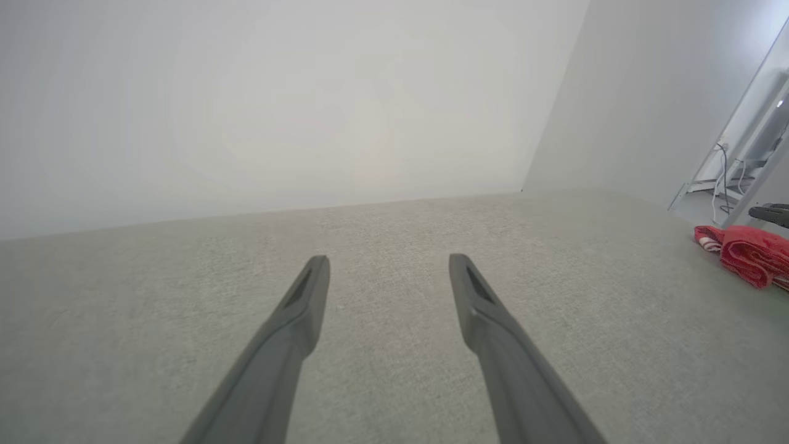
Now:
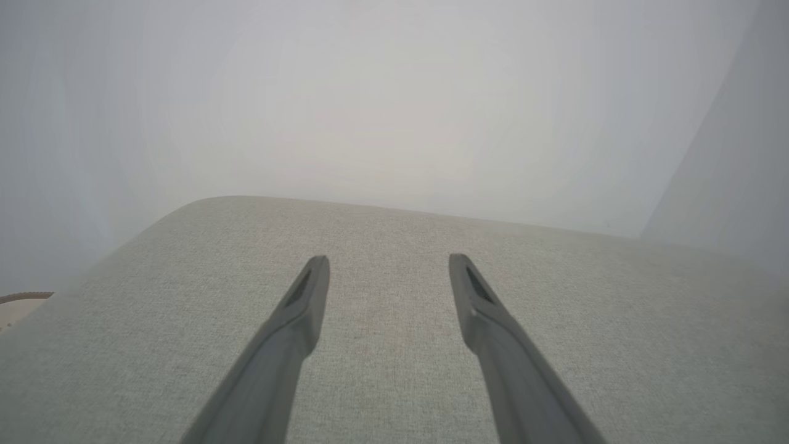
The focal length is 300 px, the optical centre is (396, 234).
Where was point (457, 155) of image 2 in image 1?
[301, 118]
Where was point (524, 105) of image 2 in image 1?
[377, 38]
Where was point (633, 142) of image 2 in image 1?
[509, 80]
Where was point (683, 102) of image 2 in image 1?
[553, 28]
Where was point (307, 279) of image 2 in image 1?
on the gripper
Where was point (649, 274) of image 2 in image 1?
[563, 251]
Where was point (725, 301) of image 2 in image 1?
[647, 268]
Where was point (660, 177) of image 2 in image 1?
[536, 119]
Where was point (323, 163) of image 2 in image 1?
[81, 159]
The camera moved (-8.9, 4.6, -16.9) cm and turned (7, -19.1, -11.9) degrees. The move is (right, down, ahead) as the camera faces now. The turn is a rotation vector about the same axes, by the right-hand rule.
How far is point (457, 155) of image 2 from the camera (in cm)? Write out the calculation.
In image 1: (301, 118)
Lens distortion: small
Corrected for the turn = (301, 118) rotated by (-7, 19.1, 11.9) degrees = (425, 156)
Disparity in x = 425 - 457 = -32 px
Pixels from centre = 425 - 396 = 29 px
Depth = (focal length × move right - pixels from centre × move ahead) / disparity = (300 × (-8.9) - 29 × (-16.9)) / (-32) = (-2670 - (-490.1)) / (-32) = -2179.9 / (-32) = 68.1 cm
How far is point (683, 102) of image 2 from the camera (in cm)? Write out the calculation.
In image 1: (553, 28)
Lens distortion: too large to triangulate
Depth ≈ 61.8 cm
